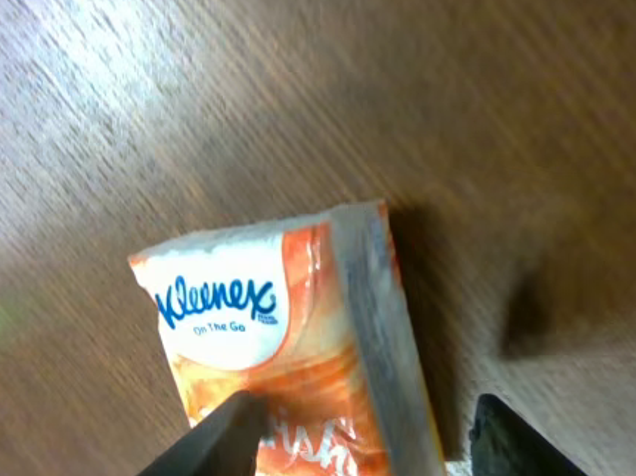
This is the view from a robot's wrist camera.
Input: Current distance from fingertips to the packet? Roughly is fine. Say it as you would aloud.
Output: three centimetres
